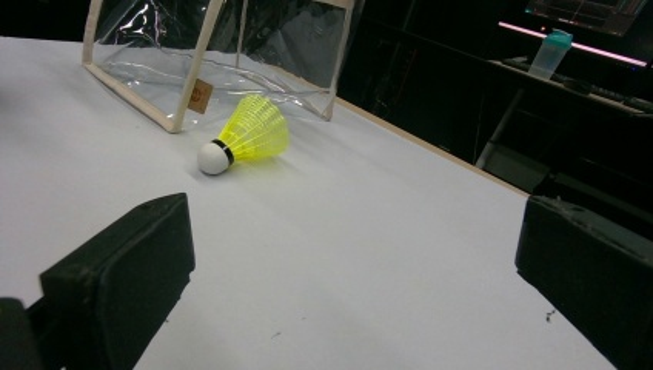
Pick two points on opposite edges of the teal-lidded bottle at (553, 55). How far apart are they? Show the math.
Physical span ≈ 8.0 cm
Edge pixels: (539, 48), (561, 59)
Apparent span = √((561 - 539)² + (59 - 48)²) = 25 px
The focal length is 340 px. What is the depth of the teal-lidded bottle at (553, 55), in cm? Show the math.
Depth = focal length · physical span / apparent span = 340 · 8.0 / 25 = 108.8 cm
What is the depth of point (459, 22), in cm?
154.9
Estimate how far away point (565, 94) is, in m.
1.085
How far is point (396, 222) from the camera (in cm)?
30.3
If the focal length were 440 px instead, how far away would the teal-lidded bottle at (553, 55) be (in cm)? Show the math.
Depth = focal length · physical span / apparent span = 440 · 8.0 / 25 = 140.8 cm
